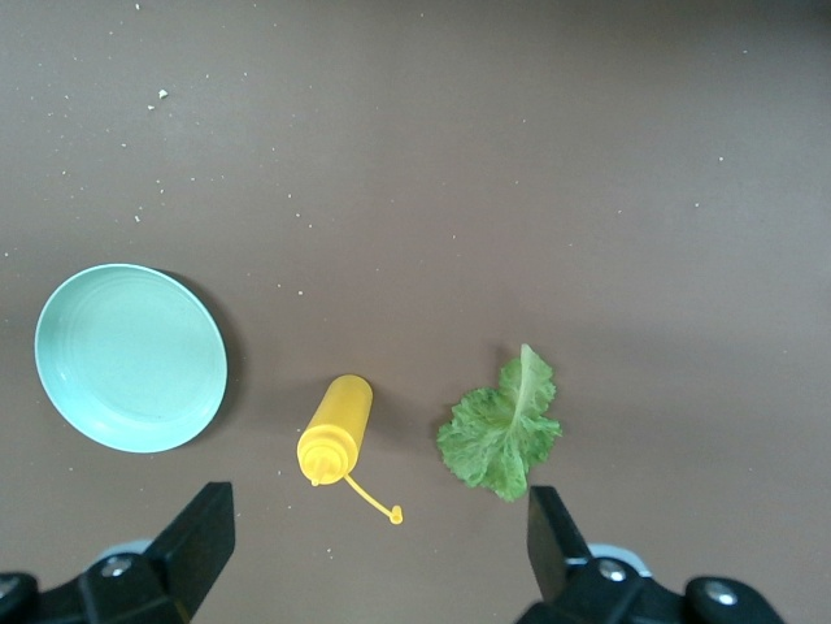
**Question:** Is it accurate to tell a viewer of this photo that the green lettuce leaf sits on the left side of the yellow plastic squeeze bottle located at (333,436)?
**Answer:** No

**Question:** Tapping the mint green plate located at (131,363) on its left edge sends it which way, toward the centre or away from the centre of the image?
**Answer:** Toward the centre

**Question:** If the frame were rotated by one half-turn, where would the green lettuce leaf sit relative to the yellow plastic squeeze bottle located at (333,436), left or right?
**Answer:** Left

